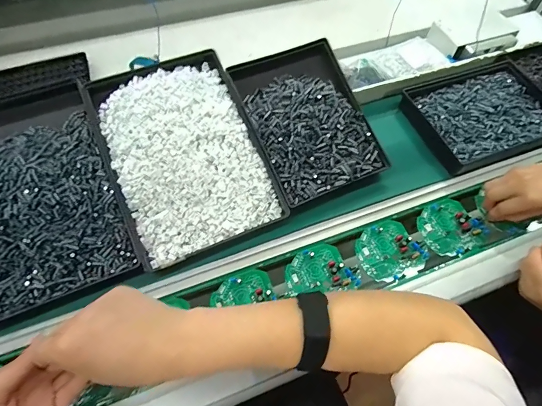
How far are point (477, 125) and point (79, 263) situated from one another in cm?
61.3

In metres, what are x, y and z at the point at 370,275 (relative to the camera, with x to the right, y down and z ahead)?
(0.135, 0.098, 0.452)

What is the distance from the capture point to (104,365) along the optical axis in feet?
0.890

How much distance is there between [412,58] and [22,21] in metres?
1.006

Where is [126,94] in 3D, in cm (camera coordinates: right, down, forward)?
(-20.0, -15.1, 48.4)

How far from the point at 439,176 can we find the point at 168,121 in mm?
411

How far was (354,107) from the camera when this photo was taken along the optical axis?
51.0 cm

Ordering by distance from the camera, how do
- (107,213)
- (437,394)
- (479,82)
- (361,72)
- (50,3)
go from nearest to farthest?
(437,394) → (107,213) → (479,82) → (361,72) → (50,3)

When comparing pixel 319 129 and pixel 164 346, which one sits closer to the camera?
pixel 164 346

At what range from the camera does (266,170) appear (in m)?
0.474

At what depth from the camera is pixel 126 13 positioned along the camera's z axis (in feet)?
3.014

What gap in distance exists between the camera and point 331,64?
1.722 ft

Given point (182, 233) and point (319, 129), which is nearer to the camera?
point (182, 233)

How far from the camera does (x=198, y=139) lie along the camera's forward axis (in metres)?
0.478

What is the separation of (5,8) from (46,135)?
0.669 m

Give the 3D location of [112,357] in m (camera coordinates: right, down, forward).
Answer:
(-0.123, 0.120, 0.271)

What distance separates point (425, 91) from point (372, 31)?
0.370m

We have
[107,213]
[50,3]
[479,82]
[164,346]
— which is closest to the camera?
[164,346]

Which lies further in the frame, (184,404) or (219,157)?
(219,157)

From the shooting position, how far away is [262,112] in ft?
1.644

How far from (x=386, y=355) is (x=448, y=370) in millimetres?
49

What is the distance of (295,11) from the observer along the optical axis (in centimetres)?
92.0

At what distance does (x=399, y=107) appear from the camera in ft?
1.928
